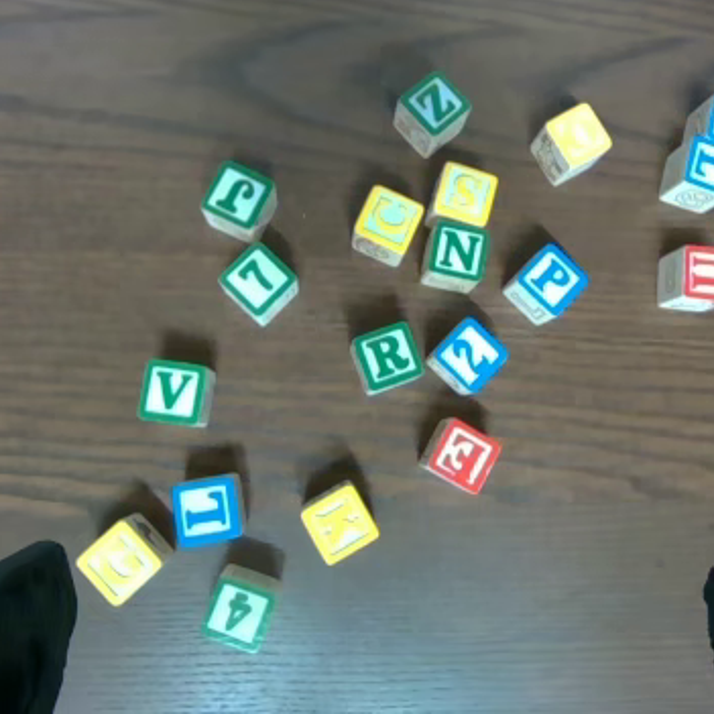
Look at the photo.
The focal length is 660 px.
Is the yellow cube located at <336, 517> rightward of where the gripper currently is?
no

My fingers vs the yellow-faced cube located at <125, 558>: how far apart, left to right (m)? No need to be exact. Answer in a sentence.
The left/right gap between the gripper fingers and the yellow-faced cube located at <125, 558> measures 0.13 m to the left.

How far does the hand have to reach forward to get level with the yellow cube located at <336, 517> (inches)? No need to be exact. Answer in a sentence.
Projected onto the approach axis, the distance from the fingertips to the yellow cube located at <336, 517> comes to 7 in.

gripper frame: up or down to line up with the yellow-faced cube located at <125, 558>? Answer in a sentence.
For pointing at the yellow-faced cube located at <125, 558>, the required vertical shift in the gripper's own frame is down.

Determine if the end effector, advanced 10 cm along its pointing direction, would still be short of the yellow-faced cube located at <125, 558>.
yes

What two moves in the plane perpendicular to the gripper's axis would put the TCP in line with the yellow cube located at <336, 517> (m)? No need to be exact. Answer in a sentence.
The alignment correction needed for the yellow cube located at <336, 517> in the gripper frame is 0.02 m to the left and 0.15 m down.

